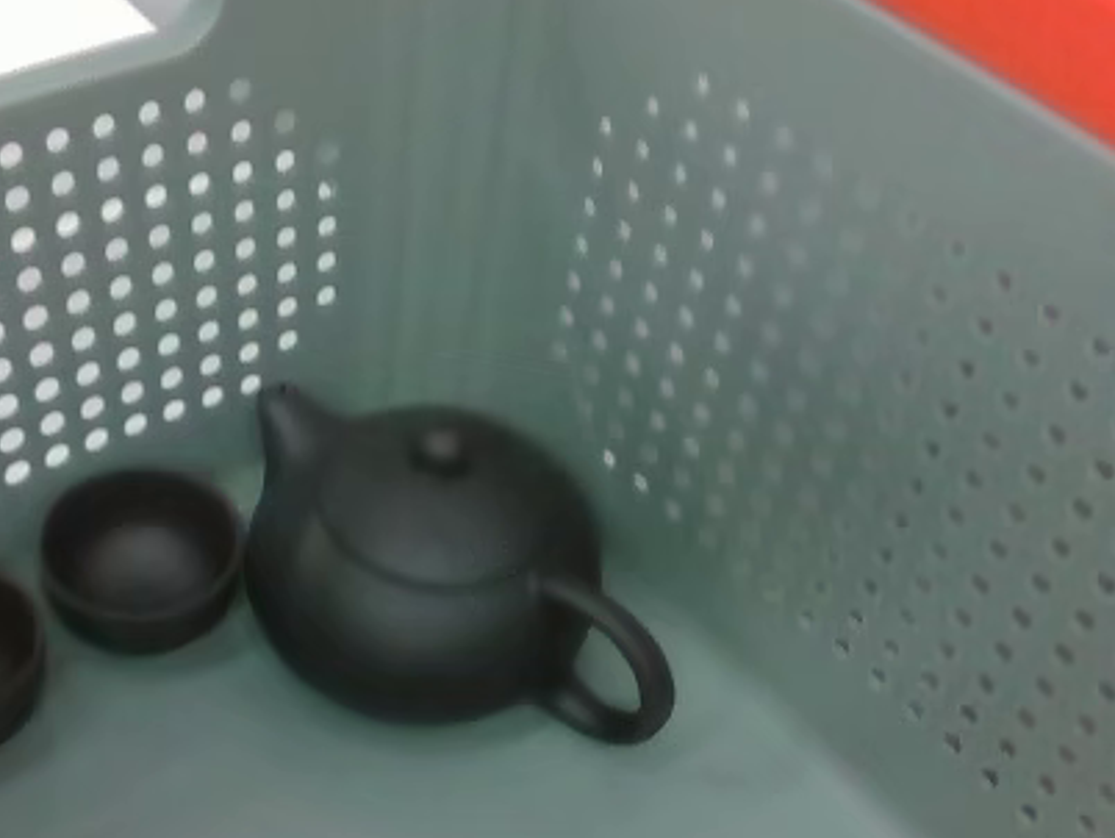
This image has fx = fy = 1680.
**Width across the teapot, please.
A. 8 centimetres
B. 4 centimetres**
A

